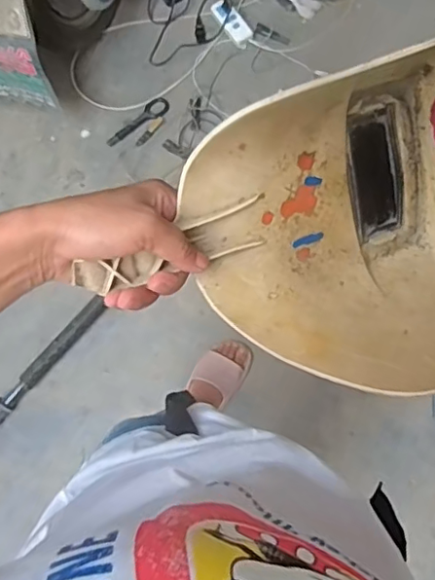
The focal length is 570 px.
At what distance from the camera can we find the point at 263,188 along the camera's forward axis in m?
0.409

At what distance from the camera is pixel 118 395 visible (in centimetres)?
148.6

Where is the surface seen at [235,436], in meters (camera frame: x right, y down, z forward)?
(0.016, 0.116, 0.479)

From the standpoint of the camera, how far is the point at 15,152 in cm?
156.8

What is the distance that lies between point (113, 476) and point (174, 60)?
1.379 m

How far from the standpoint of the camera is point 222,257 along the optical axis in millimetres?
419

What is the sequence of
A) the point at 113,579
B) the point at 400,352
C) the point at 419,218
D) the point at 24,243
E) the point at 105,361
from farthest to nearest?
the point at 105,361 > the point at 419,218 > the point at 400,352 > the point at 24,243 > the point at 113,579

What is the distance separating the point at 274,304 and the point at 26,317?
1135 millimetres

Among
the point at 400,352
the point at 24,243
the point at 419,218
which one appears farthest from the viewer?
the point at 419,218

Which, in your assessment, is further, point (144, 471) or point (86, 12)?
point (86, 12)

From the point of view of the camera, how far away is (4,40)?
4.240ft

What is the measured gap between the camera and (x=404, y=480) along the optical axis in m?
1.352

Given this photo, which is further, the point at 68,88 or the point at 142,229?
the point at 68,88

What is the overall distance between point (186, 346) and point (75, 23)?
2.971ft

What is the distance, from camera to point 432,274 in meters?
0.480

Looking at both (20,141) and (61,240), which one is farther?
(20,141)

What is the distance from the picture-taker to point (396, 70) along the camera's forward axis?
16.41 inches

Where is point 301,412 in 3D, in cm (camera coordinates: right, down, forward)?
(20.6, 29.0, 140.8)

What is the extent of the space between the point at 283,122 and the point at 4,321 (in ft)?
4.111

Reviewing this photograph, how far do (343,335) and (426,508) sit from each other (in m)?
1.081

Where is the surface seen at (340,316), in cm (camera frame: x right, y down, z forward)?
(9.6, 2.0, 43.9)

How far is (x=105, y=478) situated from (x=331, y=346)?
0.623ft

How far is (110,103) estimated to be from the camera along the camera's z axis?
1.597m
